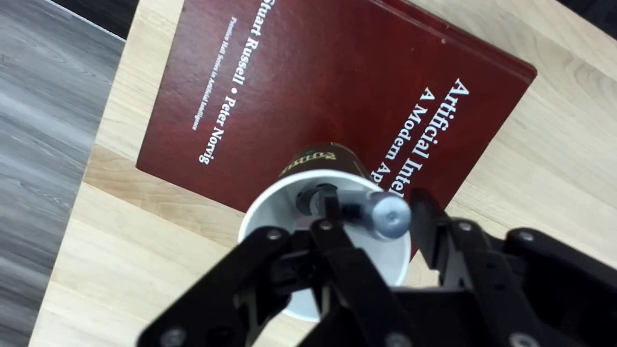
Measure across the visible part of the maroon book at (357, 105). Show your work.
True span ~ 26.5 cm
Opposite edges: (154, 105), (515, 105)
Span in the image = 515 - 154 = 361 px
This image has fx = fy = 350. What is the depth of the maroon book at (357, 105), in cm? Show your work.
Distance = focal length * true span / span in the image = 350 * 26.5 / 361 = 25.7 cm
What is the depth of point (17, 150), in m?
1.267
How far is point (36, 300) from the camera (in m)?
1.501
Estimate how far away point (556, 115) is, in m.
0.297
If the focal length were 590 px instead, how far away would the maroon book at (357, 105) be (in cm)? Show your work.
Distance = focal length * true span / span in the image = 590 * 26.5 / 361 = 43.3 cm
